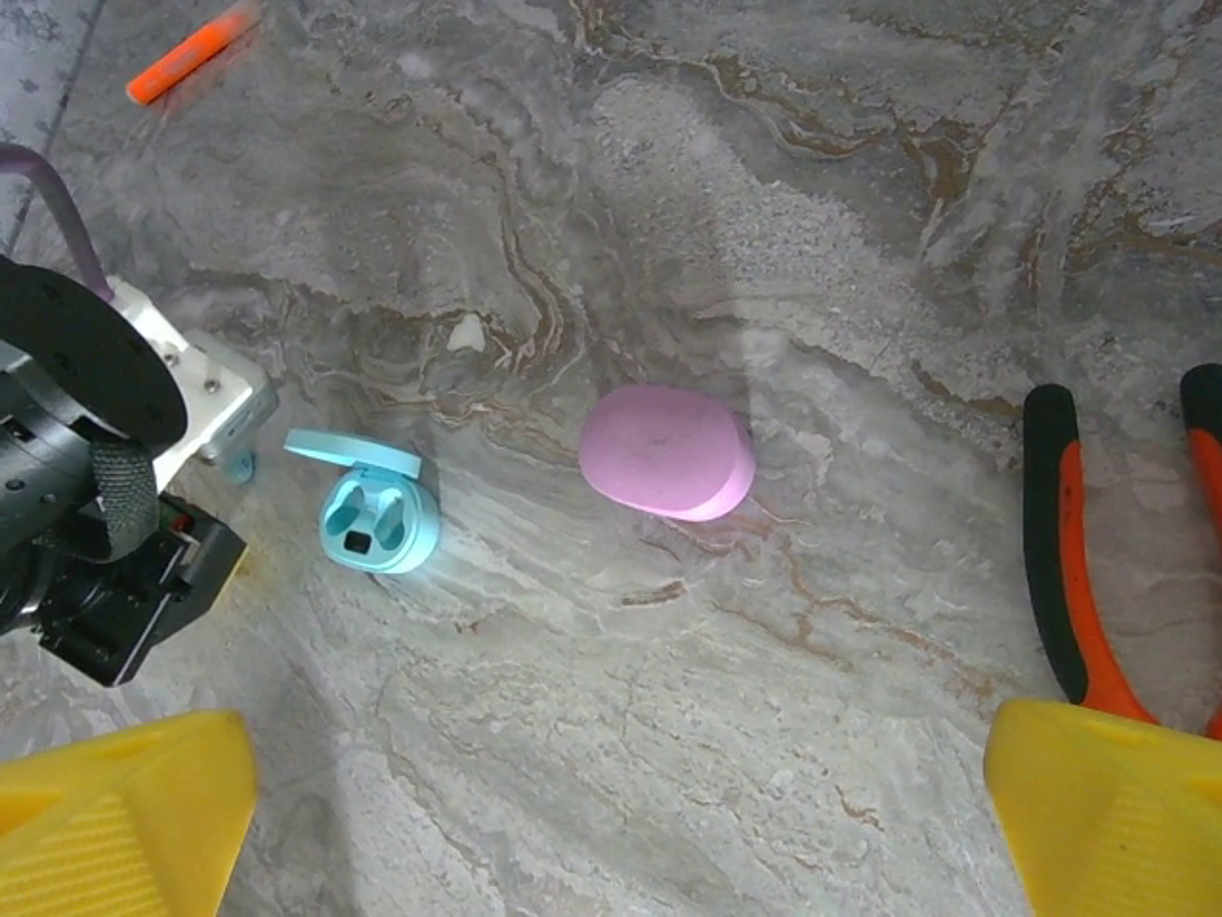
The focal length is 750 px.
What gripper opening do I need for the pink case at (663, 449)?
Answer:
about 4.0 centimetres
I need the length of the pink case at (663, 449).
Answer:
about 6.0 centimetres
